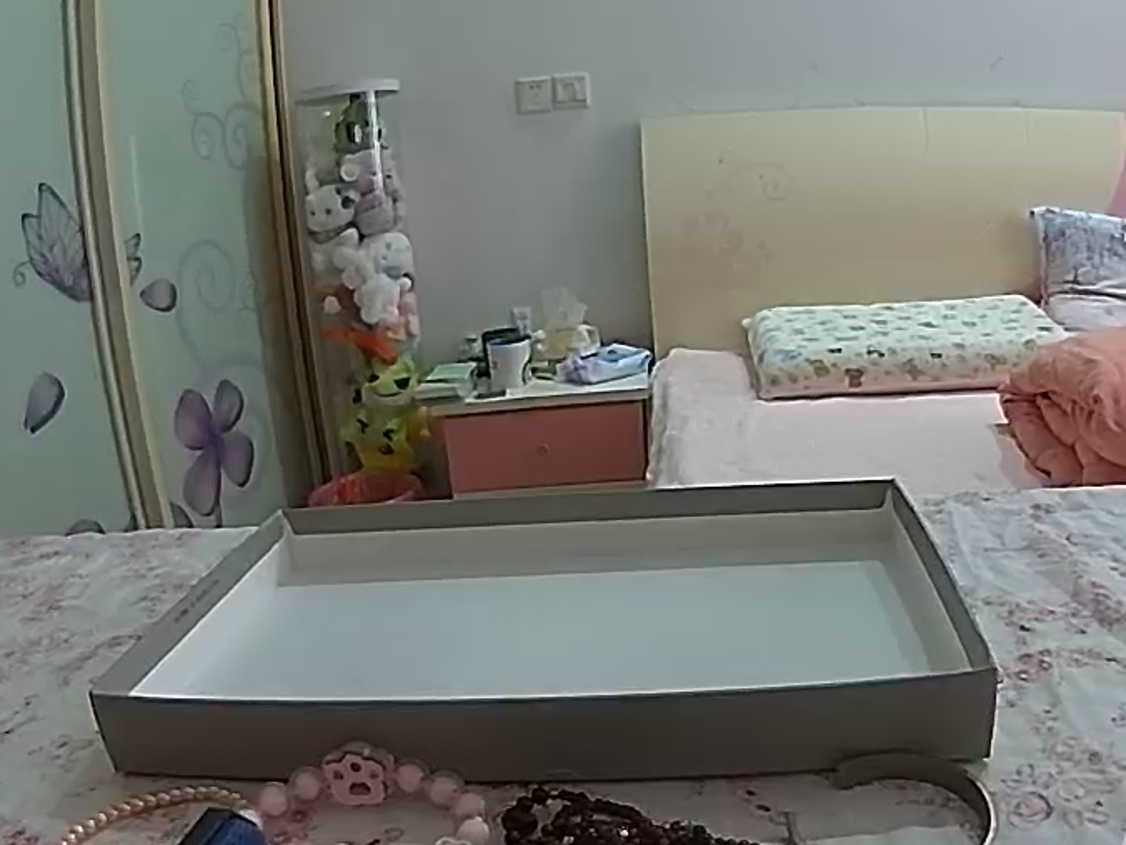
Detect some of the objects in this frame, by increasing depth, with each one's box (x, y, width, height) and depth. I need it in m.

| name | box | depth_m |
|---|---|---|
| grey shallow box | [92, 482, 906, 300] | 0.436 |
| green patterned pillow | [746, 293, 320, 105] | 1.988 |
| pink nightstand | [430, 375, 218, 122] | 2.163 |

